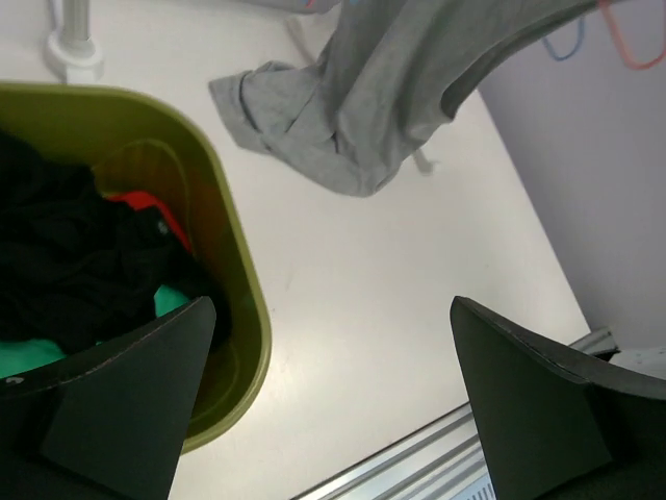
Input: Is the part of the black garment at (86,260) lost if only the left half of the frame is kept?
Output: no
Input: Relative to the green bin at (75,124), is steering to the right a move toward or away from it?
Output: away from
